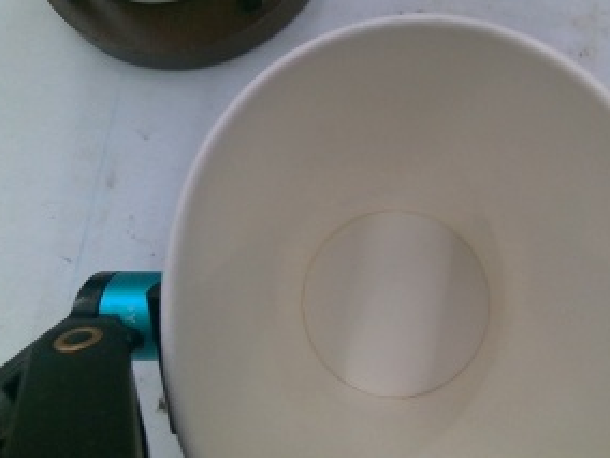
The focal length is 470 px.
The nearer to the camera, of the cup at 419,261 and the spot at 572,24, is the cup at 419,261.
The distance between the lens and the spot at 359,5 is 16.1 centimeters.
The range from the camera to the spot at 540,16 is 14.9 centimeters.
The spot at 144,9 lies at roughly 16.1 centimeters from the camera.
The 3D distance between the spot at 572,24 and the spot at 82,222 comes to 17.5 centimeters.
